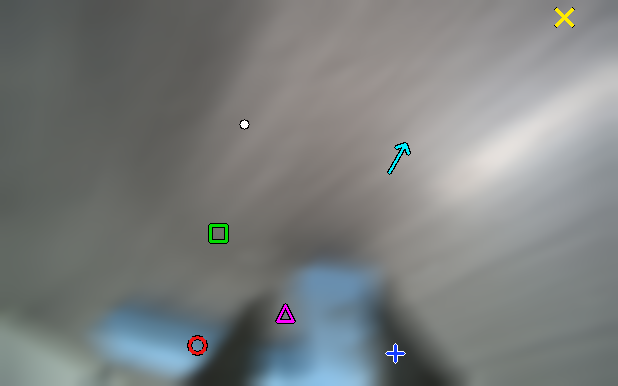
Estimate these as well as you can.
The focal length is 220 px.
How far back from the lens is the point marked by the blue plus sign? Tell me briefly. The depth is 2.9 inches.
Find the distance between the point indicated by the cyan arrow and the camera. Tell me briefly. Depth: 2.5 inches.
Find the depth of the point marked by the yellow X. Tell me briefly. Close to 1.8 inches.
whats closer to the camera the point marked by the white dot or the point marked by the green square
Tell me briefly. The point marked by the white dot is closest.
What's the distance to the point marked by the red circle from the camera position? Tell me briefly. Roughly 4.6 inches from the viewpoint.
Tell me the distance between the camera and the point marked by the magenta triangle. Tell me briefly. Roughly 4.2 inches.
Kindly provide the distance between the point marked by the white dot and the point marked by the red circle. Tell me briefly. Roughly 4.6 inches.
